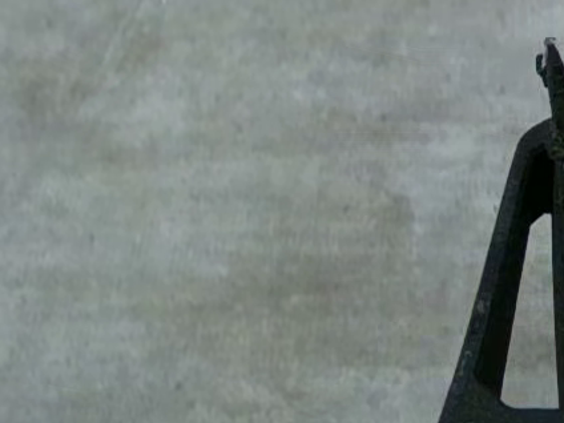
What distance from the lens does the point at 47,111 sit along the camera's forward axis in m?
0.91

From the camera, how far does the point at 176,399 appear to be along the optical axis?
0.77m

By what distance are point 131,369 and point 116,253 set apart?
0.11m

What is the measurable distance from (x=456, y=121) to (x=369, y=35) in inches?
5.23

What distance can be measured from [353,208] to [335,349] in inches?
5.06

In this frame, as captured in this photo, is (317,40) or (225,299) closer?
(225,299)

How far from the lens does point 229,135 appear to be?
2.788 ft

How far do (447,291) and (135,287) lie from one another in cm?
27.5

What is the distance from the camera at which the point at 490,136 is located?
779 millimetres

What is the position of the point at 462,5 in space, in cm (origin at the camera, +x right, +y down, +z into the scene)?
(17.7, -20.5, 84.2)

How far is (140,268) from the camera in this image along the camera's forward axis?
0.82m

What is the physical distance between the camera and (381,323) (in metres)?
0.74

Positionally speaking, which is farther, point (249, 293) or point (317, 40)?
point (317, 40)

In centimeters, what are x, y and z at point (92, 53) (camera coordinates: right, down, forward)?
(-17.9, -15.6, 92.2)

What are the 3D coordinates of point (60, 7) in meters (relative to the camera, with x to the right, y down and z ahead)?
(-0.215, -0.208, 0.952)

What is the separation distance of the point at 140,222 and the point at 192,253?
0.06m

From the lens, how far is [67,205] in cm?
86.4

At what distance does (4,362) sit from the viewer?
0.82m

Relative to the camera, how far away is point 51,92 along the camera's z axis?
3.002 feet

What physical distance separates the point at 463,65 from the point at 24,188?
1.388ft
